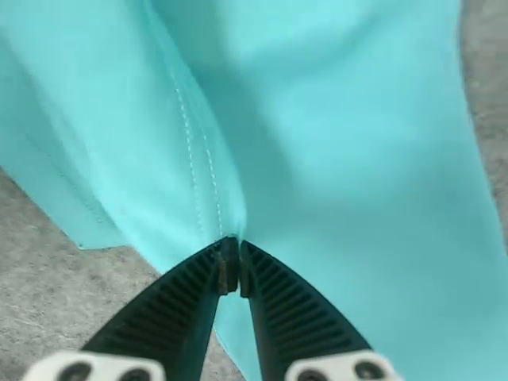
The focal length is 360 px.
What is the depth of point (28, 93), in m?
0.147
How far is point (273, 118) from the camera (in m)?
0.145
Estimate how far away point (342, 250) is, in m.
0.164
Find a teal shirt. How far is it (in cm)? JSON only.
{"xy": [341, 128], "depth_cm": 14.5}
